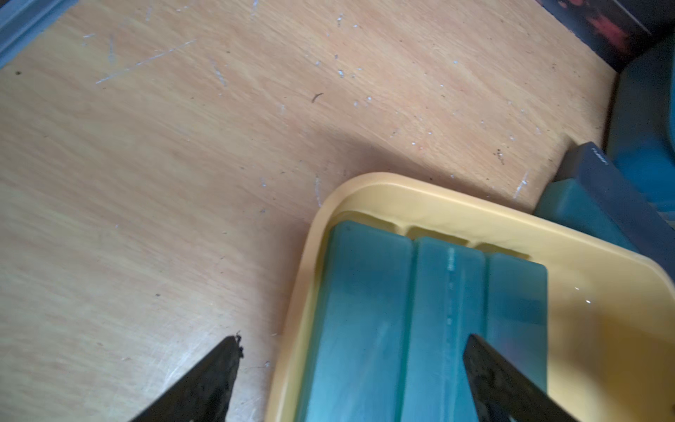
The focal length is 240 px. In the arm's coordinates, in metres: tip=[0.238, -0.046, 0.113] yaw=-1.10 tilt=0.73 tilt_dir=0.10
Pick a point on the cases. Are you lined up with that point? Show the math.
Cases: at (368, 292)
Spot straight below the gripper: (313, 314)
Error right in the image ≈ 0.038 m
Error up in the image ≈ 0.012 m
Image right, in the arm's axes = (cos(yaw), sin(yaw)) = (cos(-1.10), sin(-1.10)) = (0.454, -0.891)
Image up, in the arm's axes = (-sin(yaw), cos(yaw)) = (0.891, 0.454)
Move = error right · image right + error up · image up = 0.038 · (0.454, -0.891) + 0.012 · (0.891, 0.454) = (0.028, -0.028) m
Target = tip + move = (0.238, -0.046) + (0.028, -0.028) = (0.266, -0.074) m
Distance to move = √(0.028² + (-0.028)²) = 0.040 m
Lined up (within 0.02 m)? 0.040 ≥ 0.02, so no
